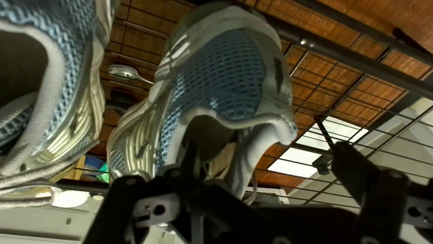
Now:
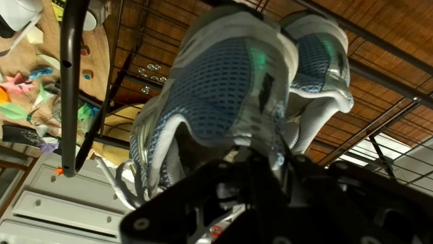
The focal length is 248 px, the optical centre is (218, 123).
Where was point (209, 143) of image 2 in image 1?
moved
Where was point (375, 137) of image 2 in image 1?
[323, 123]
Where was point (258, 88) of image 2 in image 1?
moved
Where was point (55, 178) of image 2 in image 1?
out of view
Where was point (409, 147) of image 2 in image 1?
[364, 131]
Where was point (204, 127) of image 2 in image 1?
moved
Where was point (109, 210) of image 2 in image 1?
[60, 238]
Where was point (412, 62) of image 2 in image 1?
[332, 16]
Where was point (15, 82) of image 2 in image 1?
out of view
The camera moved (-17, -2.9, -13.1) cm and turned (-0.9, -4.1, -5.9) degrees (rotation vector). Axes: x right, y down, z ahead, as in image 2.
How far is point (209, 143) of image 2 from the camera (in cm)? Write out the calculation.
Match in image 1: it moved, so can't triangulate
Estimated depth ≈ 13.0 cm
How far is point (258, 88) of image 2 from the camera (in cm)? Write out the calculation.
Match in image 1: it moved, so can't triangulate
Estimated depth ≈ 13.7 cm
